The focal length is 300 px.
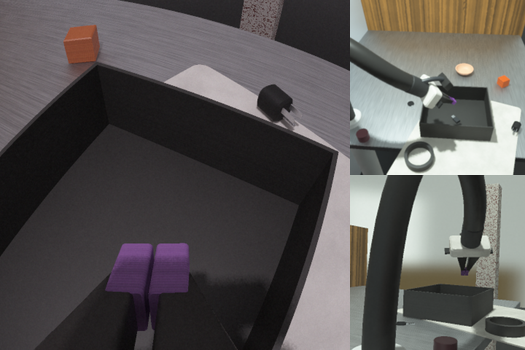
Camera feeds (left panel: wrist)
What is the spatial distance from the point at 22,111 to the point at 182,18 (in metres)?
0.289

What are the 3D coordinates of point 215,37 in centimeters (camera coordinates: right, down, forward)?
(5.8, -20.1, 40.6)

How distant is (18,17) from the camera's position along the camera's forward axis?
1.549 ft

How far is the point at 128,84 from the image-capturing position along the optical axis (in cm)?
23.6

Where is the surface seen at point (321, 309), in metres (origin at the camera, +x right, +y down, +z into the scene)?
(0.110, 0.102, 0.193)

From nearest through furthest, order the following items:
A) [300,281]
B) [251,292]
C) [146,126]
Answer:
[300,281] → [251,292] → [146,126]

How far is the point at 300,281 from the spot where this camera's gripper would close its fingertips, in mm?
85

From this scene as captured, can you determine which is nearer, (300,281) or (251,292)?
(300,281)

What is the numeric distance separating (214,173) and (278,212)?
6.5 centimetres

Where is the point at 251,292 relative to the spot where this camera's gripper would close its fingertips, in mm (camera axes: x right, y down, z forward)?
(61, 57, 108)

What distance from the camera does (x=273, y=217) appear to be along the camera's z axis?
0.774 feet

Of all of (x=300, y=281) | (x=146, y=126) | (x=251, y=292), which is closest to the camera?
(x=300, y=281)

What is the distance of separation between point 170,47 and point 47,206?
0.881 ft

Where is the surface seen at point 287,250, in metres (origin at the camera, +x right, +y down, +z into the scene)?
(0.081, 0.055, 0.201)

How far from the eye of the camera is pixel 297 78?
0.354 meters

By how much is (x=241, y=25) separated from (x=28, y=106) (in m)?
1.307

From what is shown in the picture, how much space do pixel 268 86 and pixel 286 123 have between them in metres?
0.044

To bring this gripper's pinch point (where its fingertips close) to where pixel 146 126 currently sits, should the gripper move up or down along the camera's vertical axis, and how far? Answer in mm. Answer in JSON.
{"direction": "up", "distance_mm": 71}

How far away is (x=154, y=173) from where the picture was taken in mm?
260

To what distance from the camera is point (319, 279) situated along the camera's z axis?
20.7cm

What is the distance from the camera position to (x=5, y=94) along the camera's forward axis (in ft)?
1.102

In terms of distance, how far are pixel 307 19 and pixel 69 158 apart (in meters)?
2.471

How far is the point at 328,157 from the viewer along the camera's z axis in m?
0.188

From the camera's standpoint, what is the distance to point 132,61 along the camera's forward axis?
368 mm
